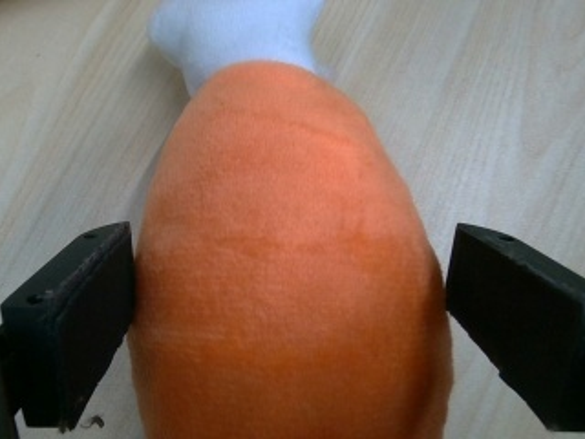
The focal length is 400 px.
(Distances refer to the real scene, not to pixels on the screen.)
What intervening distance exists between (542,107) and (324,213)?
120 mm

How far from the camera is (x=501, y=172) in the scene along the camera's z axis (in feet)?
0.472

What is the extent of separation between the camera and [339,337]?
69 millimetres

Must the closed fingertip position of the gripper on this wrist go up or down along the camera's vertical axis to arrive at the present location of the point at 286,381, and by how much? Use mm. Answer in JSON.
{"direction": "down", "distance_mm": 19}

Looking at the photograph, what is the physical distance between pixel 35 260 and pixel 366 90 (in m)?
0.126

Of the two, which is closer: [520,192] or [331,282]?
[331,282]

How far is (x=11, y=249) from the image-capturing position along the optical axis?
119mm

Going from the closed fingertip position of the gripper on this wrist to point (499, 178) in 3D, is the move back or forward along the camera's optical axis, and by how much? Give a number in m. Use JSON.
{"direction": "forward", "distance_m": 0.029}

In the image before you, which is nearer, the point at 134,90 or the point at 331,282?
the point at 331,282

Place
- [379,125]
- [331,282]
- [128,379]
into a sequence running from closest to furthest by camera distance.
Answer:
[331,282] → [128,379] → [379,125]

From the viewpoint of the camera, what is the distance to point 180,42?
103 mm

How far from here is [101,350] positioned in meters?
0.072

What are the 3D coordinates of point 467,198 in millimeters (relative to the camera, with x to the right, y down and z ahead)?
(59, -7, 140)

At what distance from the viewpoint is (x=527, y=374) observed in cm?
7.6

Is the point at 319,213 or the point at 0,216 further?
the point at 0,216

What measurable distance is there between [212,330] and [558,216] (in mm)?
130

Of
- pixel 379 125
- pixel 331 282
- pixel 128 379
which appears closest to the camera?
pixel 331 282

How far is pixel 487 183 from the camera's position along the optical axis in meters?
0.142

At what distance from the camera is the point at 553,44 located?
15.6cm

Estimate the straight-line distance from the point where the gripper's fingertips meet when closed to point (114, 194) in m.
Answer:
0.062

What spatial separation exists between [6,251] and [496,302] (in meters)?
0.138

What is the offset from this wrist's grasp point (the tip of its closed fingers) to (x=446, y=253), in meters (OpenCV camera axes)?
(0.052, 0.004, 0.022)

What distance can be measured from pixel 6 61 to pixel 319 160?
127 mm

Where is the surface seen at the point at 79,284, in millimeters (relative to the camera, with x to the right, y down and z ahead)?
(-37, 11, 66)

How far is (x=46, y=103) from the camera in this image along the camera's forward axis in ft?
0.425

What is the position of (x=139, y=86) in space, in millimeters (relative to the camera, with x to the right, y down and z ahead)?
(-54, -47, 135)

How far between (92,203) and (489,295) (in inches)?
4.54
